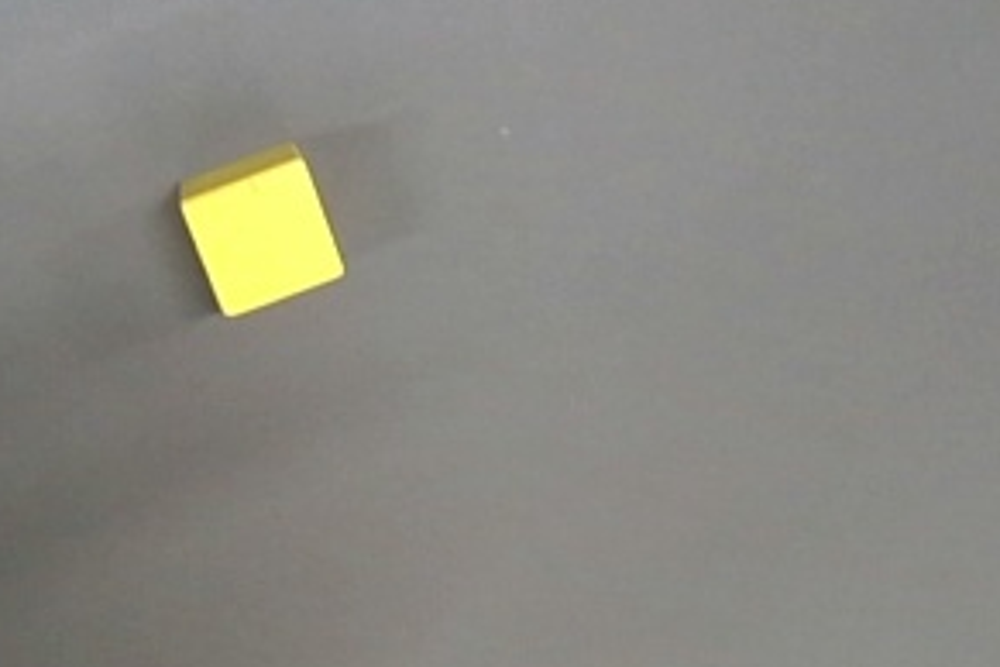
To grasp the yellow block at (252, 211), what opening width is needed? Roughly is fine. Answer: 5 cm.
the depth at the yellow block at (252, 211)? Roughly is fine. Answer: 51 cm.
